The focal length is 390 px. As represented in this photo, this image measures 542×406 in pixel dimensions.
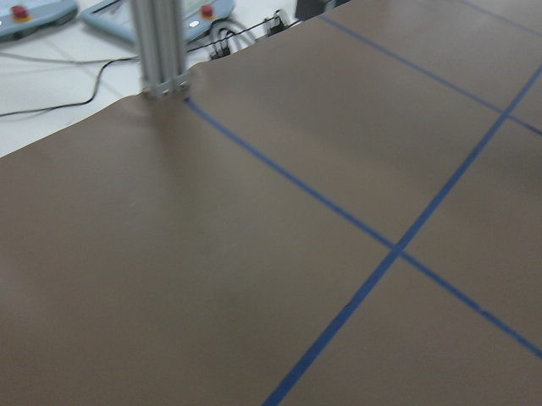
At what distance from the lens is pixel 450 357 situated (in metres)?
0.38

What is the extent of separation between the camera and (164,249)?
1.348 ft

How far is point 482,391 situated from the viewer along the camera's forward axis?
0.36 m

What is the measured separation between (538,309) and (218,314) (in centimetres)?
34.6

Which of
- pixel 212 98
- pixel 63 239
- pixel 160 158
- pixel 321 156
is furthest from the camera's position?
pixel 212 98

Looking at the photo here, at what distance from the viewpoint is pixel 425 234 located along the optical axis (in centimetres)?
47.3

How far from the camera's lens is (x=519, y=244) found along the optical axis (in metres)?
0.48

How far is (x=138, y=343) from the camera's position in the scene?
0.35m

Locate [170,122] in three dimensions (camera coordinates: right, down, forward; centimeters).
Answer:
(-13.6, -11.2, 53.2)

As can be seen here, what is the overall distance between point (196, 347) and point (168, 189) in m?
0.19

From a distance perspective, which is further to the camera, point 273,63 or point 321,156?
point 273,63

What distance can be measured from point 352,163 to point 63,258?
1.193 ft

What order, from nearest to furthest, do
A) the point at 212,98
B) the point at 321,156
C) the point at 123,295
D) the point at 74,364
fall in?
the point at 74,364, the point at 123,295, the point at 321,156, the point at 212,98

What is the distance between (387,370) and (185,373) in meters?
0.18

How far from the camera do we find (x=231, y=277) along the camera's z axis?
401 millimetres

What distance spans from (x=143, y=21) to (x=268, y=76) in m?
0.22

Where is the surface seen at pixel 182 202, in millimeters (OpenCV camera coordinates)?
(-102, -2, 451)

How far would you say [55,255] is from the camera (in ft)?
1.28

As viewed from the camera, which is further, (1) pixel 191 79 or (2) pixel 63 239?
(1) pixel 191 79

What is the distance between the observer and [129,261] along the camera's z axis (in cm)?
39.6

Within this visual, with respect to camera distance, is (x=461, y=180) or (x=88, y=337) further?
(x=461, y=180)

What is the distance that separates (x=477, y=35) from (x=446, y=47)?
11.4 cm

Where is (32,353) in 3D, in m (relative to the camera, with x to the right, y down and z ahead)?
(-0.202, 0.127, 0.331)
